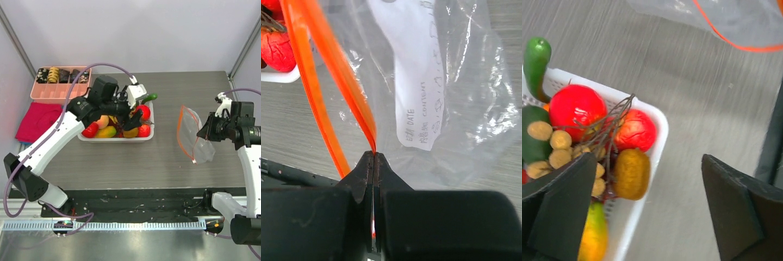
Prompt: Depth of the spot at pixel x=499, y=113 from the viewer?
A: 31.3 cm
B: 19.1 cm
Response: A

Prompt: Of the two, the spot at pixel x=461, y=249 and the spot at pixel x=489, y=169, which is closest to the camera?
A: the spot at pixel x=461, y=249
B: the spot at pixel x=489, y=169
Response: A

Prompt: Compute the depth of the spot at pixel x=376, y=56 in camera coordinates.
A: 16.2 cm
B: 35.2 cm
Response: B

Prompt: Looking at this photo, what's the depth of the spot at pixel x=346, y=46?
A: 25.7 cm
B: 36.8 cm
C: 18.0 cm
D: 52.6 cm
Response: B

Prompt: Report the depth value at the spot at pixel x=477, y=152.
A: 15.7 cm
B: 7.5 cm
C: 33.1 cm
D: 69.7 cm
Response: C

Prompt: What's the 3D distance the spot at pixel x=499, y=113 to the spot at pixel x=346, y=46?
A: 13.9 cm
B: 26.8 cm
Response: B

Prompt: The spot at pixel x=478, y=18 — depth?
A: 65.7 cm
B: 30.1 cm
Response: B

